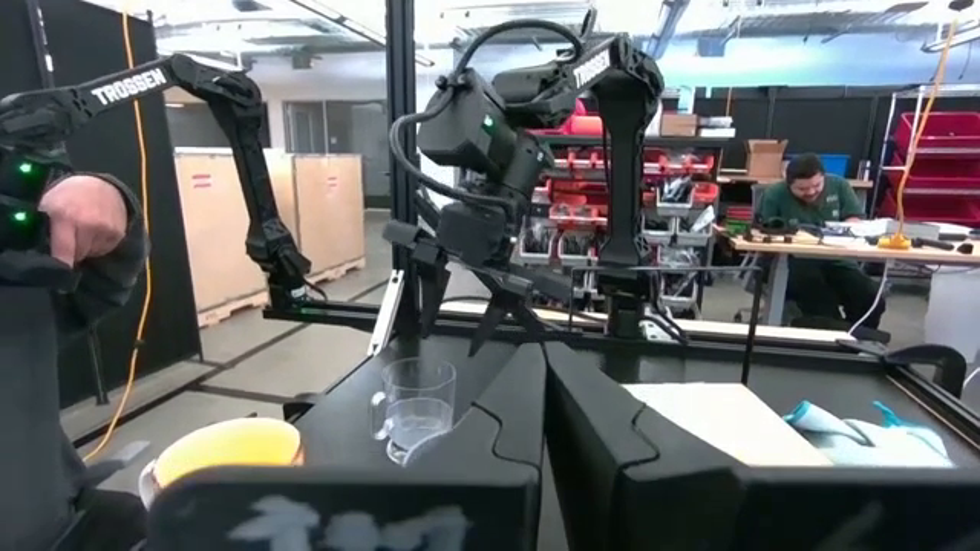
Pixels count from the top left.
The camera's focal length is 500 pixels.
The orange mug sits 30.7 cm from the gripper's fingertips.
